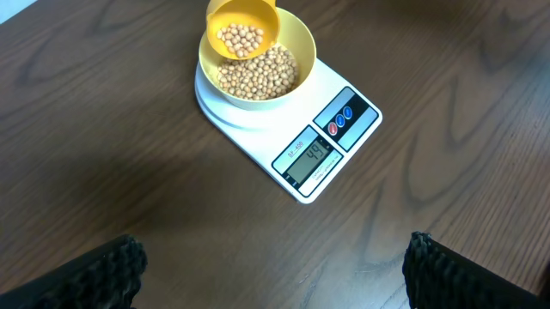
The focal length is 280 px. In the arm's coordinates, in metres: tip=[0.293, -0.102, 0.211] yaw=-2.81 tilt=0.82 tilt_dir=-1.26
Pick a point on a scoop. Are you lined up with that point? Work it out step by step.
Scoop: at (254, 13)
Spot straight below the gripper: (271, 257)
Error right in the image ≈ -0.019 m
Error up in the image ≈ 0.220 m
Image right, in the arm's axes = (cos(yaw), sin(yaw)) = (cos(-2.81), sin(-2.81)) = (-0.946, -0.326)
Image up, in the arm's axes = (-sin(yaw), cos(yaw)) = (0.326, -0.946)
Move = error right × image right + error up × image up = -0.019 × (-0.946, -0.326) + 0.220 × (0.326, -0.946) = (0.090, -0.202) m
Goal = tip + move = (0.293, -0.102) + (0.090, -0.202) = (0.383, -0.304) m
Distance to move = √(0.090² + (-0.202)²) = 0.221 m
Lined up (within 0.02 m)? 0.221 ≥ 0.02, so no
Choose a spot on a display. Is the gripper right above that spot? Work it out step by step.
Display: at (308, 161)
Spot straight below the gripper: (271, 257)
Error right in the image ≈ 0.040 m
Error up in the image ≈ 0.101 m
Image right, in the arm's axes = (cos(yaw), sin(yaw)) = (cos(-2.81), sin(-2.81)) = (-0.946, -0.326)
Image up, in the arm's axes = (-sin(yaw), cos(yaw)) = (0.326, -0.946)
Move = error right × image right + error up × image up = 0.040 × (-0.946, -0.326) + 0.101 × (0.326, -0.946) = (-0.005, -0.109) m
Goal = tip + move = (0.293, -0.102) + (-0.005, -0.109) = (0.288, -0.211) m
Distance to move = √((-0.005)² + (-0.109)²) = 0.109 m
Lined up (within 0.02 m)? 0.109 ≥ 0.02, so no
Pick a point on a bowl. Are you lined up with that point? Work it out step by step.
Bowl: at (296, 39)
Spot straight below the gripper: (271, 257)
Error right in the image ≈ 0.026 m
Error up in the image ≈ 0.228 m
Image right, in the arm's axes = (cos(yaw), sin(yaw)) = (cos(-2.81), sin(-2.81)) = (-0.946, -0.326)
Image up, in the arm's axes = (-sin(yaw), cos(yaw)) = (0.326, -0.946)
Move = error right × image right + error up × image up = 0.026 × (-0.946, -0.326) + 0.228 × (0.326, -0.946) = (0.050, -0.224) m
Goal = tip + move = (0.293, -0.102) + (0.050, -0.224) = (0.343, -0.326) m
Distance to move = √(0.050² + (-0.224)²) = 0.230 m
Lined up (within 0.02 m)? 0.230 ≥ 0.02, so no
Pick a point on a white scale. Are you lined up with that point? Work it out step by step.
White scale: at (302, 137)
Spot straight below the gripper: (271, 257)
Error right in the image ≈ 0.035 m
Error up in the image ≈ 0.130 m
Image right, in the arm's axes = (cos(yaw), sin(yaw)) = (cos(-2.81), sin(-2.81)) = (-0.946, -0.326)
Image up, in the arm's axes = (-sin(yaw), cos(yaw)) = (0.326, -0.946)
Move = error right × image right + error up × image up = 0.035 × (-0.946, -0.326) + 0.130 × (0.326, -0.946) = (0.009, -0.134) m
Goal = tip + move = (0.293, -0.102) + (0.009, -0.134) = (0.302, -0.236) m
Distance to move = √(0.009² + (-0.134)²) = 0.134 m
Lined up (within 0.02 m)? 0.134 ≥ 0.02, so no
